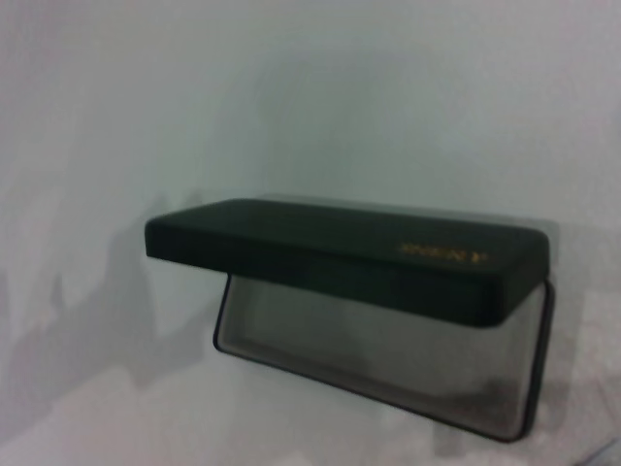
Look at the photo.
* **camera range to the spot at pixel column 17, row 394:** 41.7 cm
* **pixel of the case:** column 370, row 263
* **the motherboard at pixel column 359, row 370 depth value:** can't see any motherboard
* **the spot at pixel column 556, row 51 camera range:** 25.3 cm
